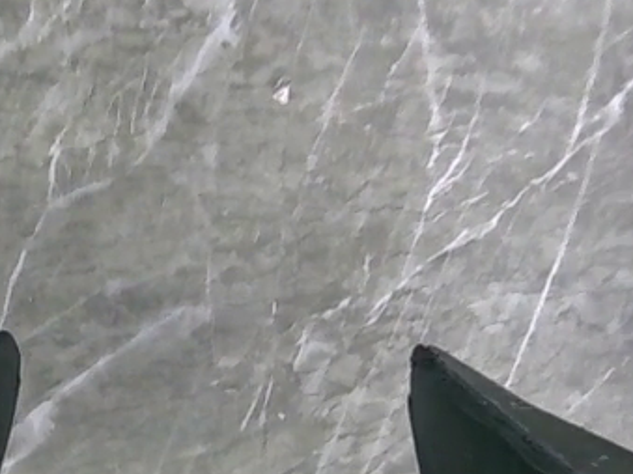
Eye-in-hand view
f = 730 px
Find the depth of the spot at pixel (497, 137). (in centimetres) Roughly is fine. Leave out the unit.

43

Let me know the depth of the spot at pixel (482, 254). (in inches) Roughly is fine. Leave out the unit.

17

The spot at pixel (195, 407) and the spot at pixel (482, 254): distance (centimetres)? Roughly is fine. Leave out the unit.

19

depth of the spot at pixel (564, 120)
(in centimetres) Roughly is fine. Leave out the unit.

45

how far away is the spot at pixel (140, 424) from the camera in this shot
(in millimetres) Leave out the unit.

329

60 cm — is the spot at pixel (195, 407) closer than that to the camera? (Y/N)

Y

